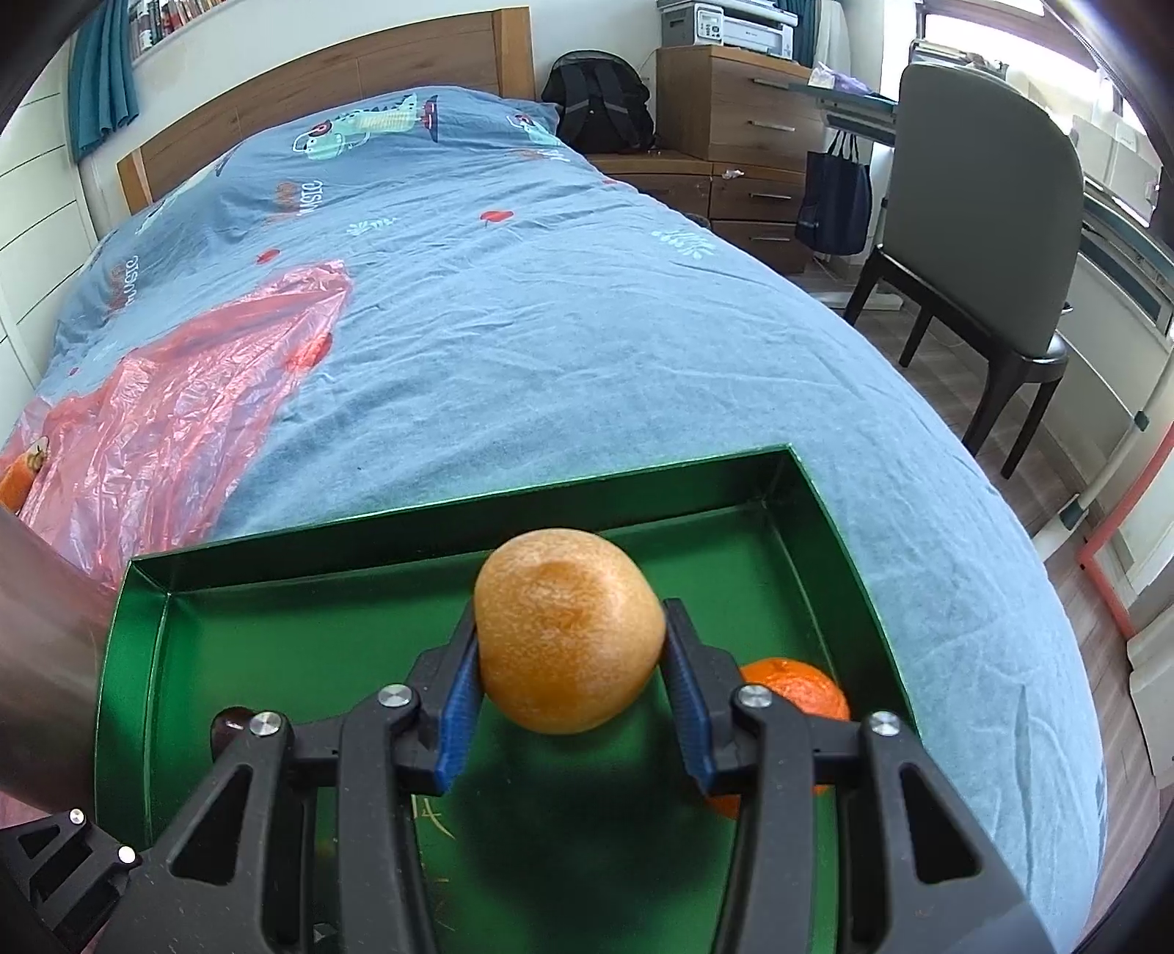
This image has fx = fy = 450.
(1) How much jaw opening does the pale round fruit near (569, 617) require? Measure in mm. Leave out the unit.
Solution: 42
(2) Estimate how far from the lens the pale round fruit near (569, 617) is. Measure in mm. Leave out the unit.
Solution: 90
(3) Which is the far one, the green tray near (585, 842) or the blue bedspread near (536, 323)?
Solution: blue bedspread
